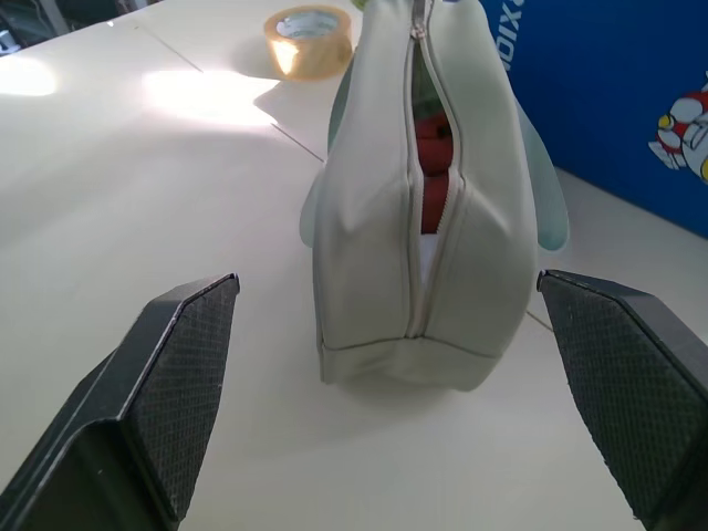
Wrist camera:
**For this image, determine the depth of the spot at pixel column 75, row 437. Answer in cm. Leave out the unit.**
5.3

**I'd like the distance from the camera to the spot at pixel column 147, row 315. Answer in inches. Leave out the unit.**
2.9

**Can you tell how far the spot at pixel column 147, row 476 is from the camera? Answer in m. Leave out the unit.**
0.060

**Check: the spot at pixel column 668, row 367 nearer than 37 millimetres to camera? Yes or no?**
No.

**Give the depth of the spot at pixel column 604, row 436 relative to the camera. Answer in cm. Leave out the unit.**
7.7

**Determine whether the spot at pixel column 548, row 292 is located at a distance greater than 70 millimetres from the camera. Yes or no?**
Yes.

